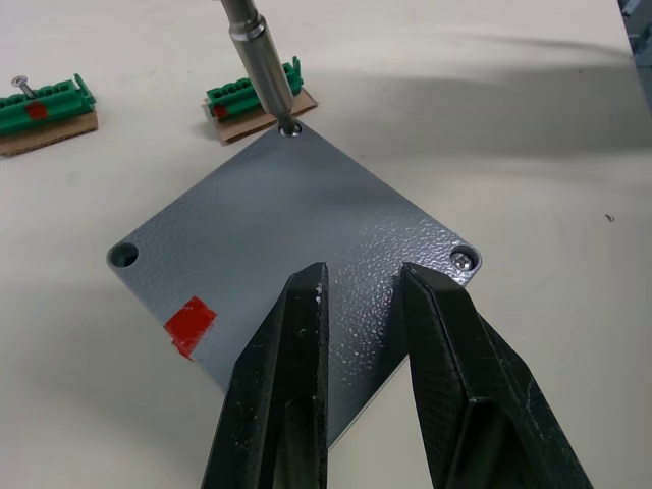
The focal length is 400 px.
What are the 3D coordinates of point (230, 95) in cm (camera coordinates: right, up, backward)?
(-5.1, 7.7, -20.8)

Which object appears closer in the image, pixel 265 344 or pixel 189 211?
pixel 265 344

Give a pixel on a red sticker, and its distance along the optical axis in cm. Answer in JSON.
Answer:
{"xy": [191, 323], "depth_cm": 9.9}

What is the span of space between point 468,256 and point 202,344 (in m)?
0.07

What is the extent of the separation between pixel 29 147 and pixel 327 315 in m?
0.22

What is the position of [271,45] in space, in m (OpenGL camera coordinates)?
(-0.013, 0.047, -0.095)

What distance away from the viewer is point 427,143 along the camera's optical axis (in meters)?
0.22

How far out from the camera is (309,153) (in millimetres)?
125

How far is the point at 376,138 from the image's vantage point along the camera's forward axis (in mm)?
219

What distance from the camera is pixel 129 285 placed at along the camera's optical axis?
0.344 feet

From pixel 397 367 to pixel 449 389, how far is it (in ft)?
0.10

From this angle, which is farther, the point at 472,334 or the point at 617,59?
the point at 617,59

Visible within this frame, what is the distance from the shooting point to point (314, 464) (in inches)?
2.40

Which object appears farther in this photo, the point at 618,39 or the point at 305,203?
the point at 618,39

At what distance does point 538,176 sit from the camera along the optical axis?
0.20 meters

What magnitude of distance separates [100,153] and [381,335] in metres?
0.20

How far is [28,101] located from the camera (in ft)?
0.69

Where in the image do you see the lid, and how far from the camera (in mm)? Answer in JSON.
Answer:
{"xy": [296, 251], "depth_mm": 108}

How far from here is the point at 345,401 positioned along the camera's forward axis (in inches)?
3.52

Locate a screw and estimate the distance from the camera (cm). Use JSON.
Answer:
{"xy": [290, 127], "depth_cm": 12.6}
